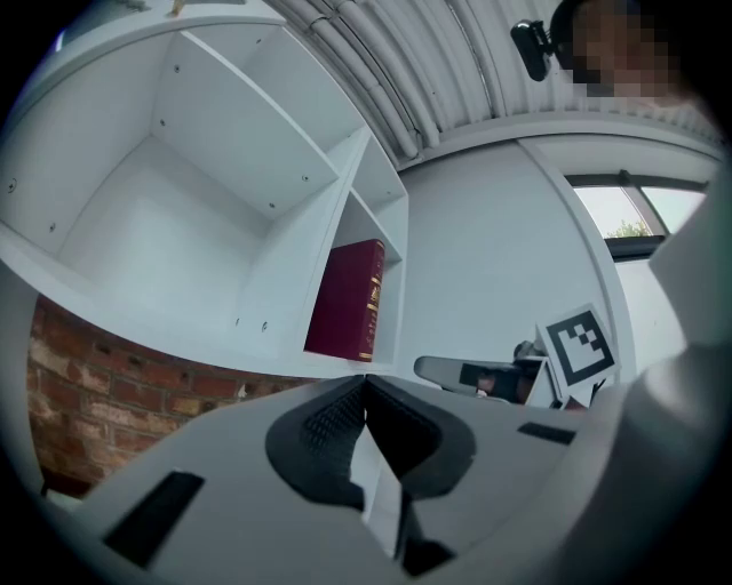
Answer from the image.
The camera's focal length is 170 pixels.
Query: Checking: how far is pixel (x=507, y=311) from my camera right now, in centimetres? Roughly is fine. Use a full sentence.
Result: Pixel (x=507, y=311) is at a depth of 58 cm.
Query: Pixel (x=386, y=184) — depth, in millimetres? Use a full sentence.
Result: The range from the camera to pixel (x=386, y=184) is 573 mm.
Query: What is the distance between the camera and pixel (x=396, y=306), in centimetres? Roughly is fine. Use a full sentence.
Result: In this image, the depth of pixel (x=396, y=306) is roughly 44 cm.
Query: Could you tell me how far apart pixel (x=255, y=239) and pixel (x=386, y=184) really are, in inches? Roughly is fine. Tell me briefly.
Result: Straight-line distance, pixel (x=255, y=239) to pixel (x=386, y=184): 19 in.
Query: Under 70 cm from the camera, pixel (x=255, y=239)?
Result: yes
